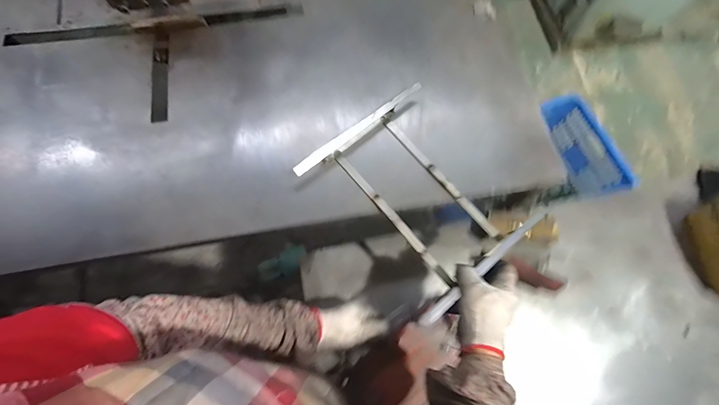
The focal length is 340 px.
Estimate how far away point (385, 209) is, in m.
0.47
